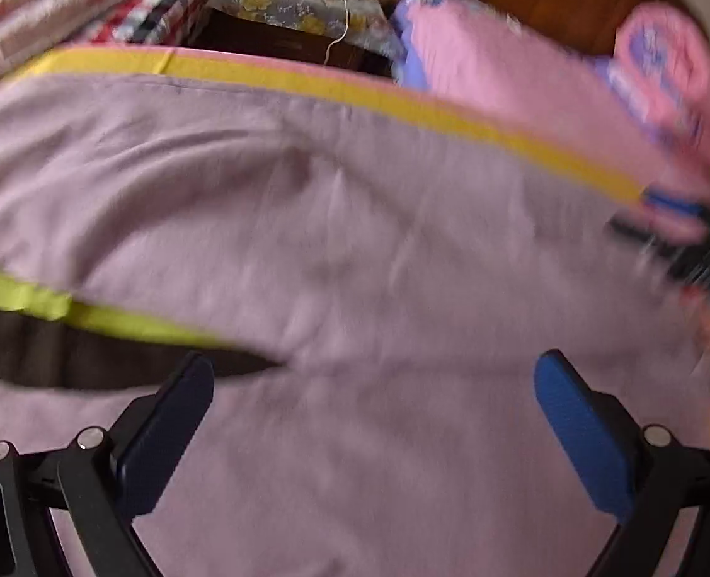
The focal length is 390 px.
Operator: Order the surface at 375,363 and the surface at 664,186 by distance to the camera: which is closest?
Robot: The surface at 375,363 is nearer.
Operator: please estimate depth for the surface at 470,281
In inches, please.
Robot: Depth: 9.5 in.
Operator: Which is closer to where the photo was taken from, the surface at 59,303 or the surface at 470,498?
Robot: The surface at 59,303 is closer to the camera.
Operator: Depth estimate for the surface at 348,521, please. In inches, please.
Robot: The camera is 6.3 in from the surface at 348,521.
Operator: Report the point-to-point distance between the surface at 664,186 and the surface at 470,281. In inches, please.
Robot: I get 43.2 in.
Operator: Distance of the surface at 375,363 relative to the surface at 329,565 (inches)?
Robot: It's about 4.2 in.
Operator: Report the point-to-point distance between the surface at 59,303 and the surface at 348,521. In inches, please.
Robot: Somewhere around 6.9 in.
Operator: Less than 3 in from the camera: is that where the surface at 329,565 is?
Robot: No
